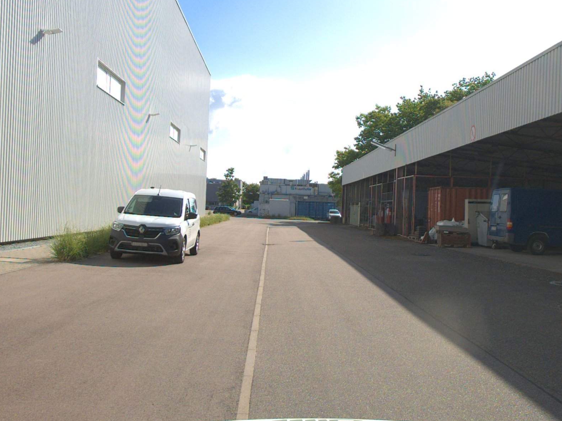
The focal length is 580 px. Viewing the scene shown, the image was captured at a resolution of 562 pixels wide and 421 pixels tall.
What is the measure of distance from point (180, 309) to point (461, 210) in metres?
21.9

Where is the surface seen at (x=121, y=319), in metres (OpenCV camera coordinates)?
(-2.09, 1.36, 7.59)

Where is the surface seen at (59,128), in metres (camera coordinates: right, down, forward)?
(-7.15, -2.52, 18.65)

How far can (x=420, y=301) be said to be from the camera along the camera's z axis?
31.1 feet

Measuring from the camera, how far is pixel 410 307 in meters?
9.04

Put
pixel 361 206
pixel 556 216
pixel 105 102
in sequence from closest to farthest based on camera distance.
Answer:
pixel 556 216
pixel 105 102
pixel 361 206

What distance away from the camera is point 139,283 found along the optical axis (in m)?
10.7

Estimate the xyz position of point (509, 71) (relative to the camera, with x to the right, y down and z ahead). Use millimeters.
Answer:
(7141, -4139, 17895)

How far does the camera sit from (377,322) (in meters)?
7.86

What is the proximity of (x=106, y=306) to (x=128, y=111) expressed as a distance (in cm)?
2046

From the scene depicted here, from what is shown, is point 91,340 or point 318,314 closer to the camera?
point 91,340

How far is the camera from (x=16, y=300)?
831 cm

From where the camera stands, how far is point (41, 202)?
17488 millimetres

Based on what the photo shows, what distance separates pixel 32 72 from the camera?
649 inches

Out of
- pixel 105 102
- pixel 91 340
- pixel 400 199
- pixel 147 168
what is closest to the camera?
pixel 91 340

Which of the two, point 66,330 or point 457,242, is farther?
point 457,242

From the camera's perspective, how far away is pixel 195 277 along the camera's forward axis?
12.1 metres

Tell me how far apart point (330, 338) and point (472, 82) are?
70713 millimetres

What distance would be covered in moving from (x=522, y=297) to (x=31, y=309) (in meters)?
7.90

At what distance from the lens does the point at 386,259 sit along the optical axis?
57.4ft

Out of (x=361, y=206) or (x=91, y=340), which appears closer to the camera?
(x=91, y=340)

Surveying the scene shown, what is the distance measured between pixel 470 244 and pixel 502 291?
1345 cm

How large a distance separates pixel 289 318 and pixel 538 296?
4.95 metres
